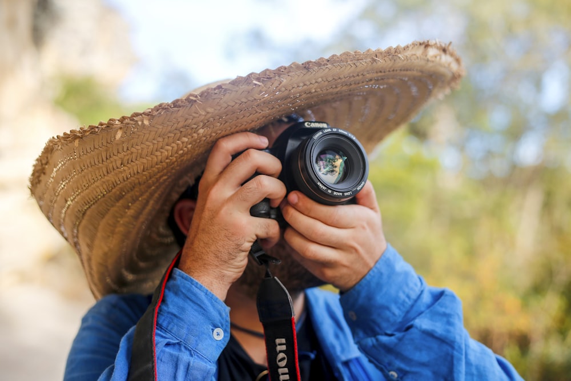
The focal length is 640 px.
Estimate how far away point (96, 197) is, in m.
0.653
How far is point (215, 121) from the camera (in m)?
0.599
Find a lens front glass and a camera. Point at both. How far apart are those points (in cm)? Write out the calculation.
Lens front glass: pixel (331, 165), depth ≈ 64.8 cm
Camera: pixel (317, 165), depth ≈ 63.9 cm
Difference in the image plane ≈ 1.4 cm
Depth difference = 64.8 − 63.9 = 0.9 cm
Total distance = √(difference in the image plane² + depth difference²) = √(1.4² + 0.9²) = 1.7 cm
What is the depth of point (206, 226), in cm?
61.9
